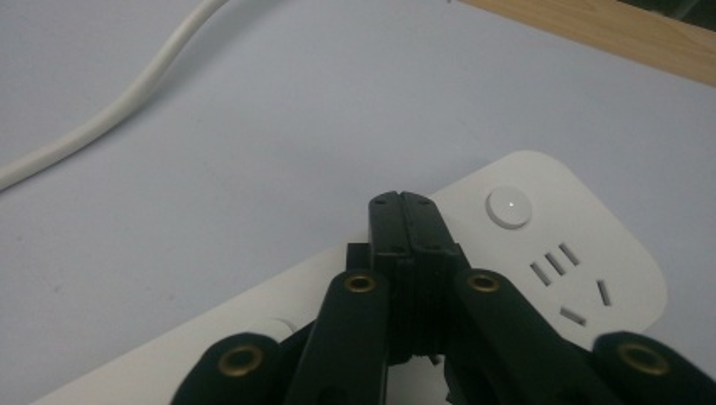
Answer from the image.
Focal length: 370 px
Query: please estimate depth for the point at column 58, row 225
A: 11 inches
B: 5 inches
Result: B
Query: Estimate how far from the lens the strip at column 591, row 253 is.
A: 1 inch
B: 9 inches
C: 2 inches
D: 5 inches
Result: D
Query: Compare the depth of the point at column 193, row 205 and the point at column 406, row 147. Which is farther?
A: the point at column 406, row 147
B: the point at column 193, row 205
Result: A
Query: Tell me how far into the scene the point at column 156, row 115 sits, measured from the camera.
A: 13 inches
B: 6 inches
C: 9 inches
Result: B
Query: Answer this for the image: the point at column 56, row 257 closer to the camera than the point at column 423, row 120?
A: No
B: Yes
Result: B
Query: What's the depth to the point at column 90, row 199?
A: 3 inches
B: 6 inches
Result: B
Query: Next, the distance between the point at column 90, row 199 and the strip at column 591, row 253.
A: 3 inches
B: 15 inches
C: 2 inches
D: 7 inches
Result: D
